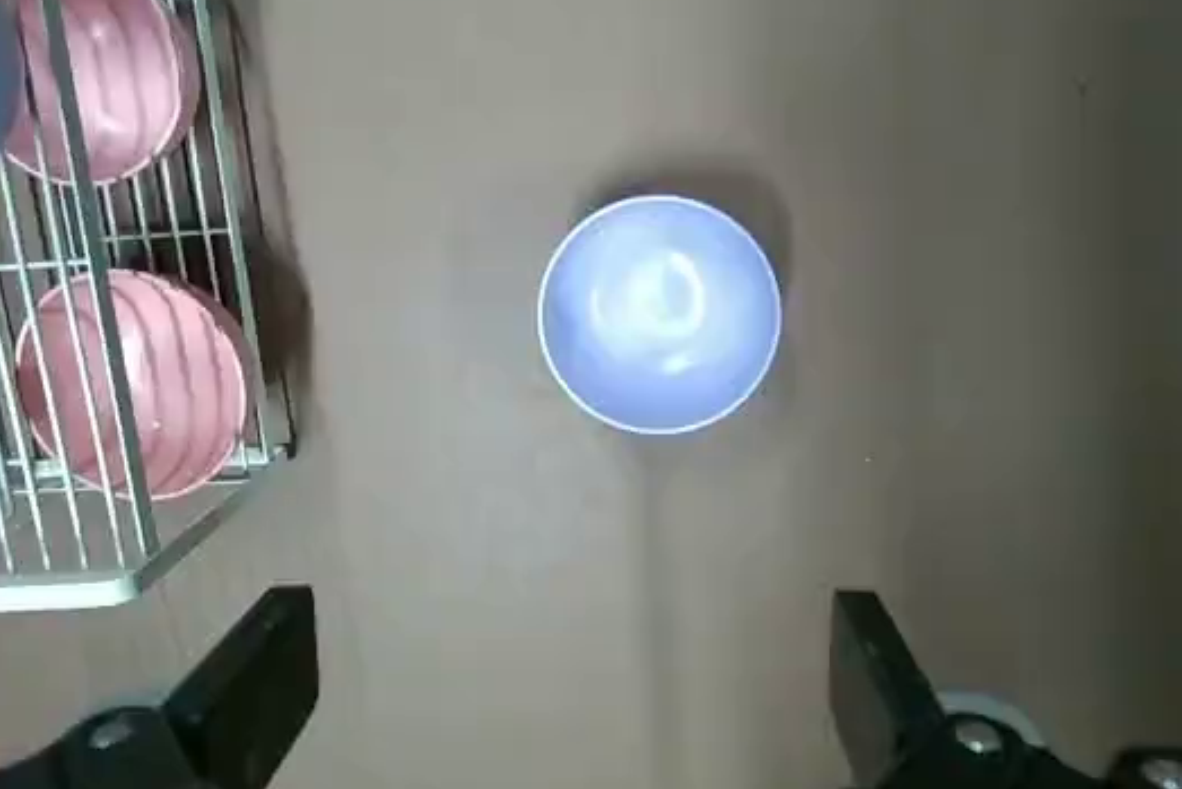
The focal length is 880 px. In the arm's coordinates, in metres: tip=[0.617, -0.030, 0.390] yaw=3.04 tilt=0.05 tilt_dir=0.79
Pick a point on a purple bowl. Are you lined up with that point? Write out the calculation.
Purple bowl: pixel (661, 315)
Going straight down, the gripper lands at: (642, 300)
Offset right in the image ~ 0.011 m
Offset up in the image ~ -0.009 m
Image right, in the arm's axes = (cos(yaw), sin(yaw)) = (cos(3.04), sin(3.04)) = (-0.995, 0.101)
Image up, in the arm's axes = (-sin(yaw), cos(yaw)) = (-0.101, -0.995)
Move = offset right * image right + offset up * image up = 0.011 * (-0.995, 0.101) + (-0.009) * (-0.101, -0.995) = (-0.010, 0.010) m
Goal = tip + move = (0.617, -0.030) + (-0.010, 0.010) = (0.607, -0.020) m
Distance to move = sqrt((-0.010)**2 + 0.010**2) = 0.014 m
Lined up (within 0.02 m)? 0.014 < 0.02, so yes
